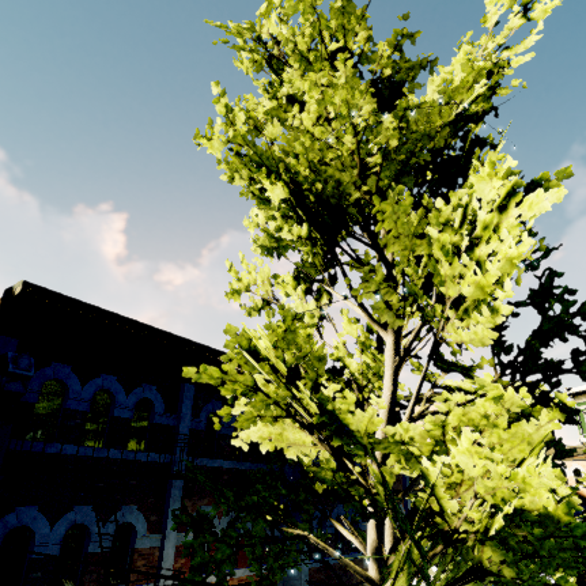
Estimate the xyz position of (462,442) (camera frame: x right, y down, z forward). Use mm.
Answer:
(2134, 1876, 5275)

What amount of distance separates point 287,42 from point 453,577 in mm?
11201

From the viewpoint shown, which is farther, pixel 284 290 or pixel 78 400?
pixel 284 290

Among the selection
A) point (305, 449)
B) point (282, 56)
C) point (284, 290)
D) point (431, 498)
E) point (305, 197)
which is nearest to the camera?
point (431, 498)

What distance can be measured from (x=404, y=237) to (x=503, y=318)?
6.20ft

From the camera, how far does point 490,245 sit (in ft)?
20.0

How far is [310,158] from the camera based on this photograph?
24.9 feet

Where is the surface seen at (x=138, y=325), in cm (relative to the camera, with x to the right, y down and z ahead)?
(-335, 72, 957)

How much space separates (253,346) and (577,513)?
1343 inches

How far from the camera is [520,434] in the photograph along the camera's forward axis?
564 cm

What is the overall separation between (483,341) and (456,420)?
1.15m

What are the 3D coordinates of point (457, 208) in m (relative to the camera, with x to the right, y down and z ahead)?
(2.63, -1.33, 6.91)

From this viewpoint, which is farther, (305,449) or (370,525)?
(305,449)

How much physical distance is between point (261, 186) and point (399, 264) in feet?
12.1

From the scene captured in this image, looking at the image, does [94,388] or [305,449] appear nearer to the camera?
[305,449]

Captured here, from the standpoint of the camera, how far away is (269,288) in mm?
12295

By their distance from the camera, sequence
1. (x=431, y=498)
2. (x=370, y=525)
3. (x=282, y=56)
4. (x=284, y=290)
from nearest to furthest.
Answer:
1. (x=431, y=498)
2. (x=370, y=525)
3. (x=282, y=56)
4. (x=284, y=290)

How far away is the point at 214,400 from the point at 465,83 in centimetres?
947

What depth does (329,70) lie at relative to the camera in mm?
8998

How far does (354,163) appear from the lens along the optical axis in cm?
861

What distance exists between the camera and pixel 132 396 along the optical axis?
945cm

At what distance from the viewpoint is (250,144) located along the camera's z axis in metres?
8.27

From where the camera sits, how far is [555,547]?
5720 millimetres
